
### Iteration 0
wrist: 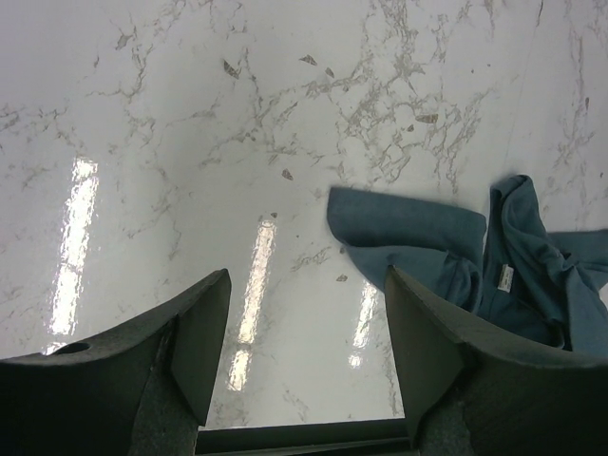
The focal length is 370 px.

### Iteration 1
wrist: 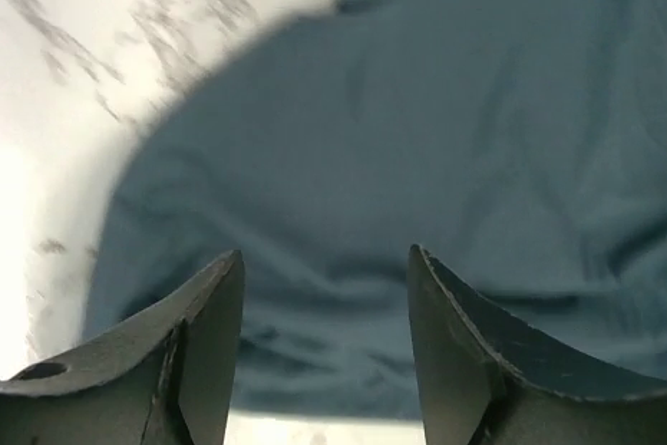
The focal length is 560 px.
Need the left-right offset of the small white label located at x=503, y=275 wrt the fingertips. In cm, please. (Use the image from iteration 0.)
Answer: right by 20.2cm
